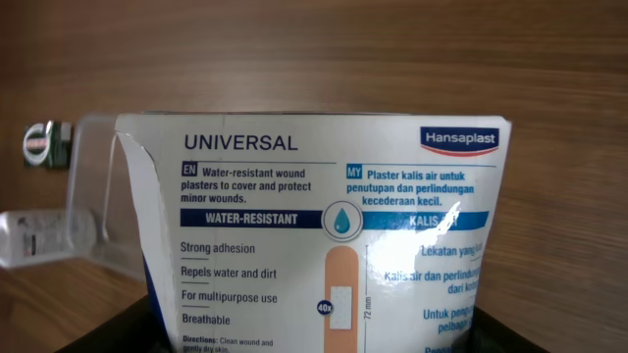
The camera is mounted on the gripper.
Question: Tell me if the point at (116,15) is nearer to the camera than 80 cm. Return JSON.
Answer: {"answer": true}

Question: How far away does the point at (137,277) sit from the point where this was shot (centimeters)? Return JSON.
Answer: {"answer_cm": 38.3}

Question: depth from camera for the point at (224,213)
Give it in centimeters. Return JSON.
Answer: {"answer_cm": 6.5}

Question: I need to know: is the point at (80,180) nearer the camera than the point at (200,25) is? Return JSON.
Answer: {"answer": false}

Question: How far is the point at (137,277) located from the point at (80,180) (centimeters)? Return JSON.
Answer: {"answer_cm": 16.3}

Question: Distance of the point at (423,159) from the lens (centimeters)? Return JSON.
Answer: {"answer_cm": 6.4}

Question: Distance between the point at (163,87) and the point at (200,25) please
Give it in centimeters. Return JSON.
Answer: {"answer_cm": 8.6}

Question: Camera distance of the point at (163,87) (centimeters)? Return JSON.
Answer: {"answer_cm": 38.3}

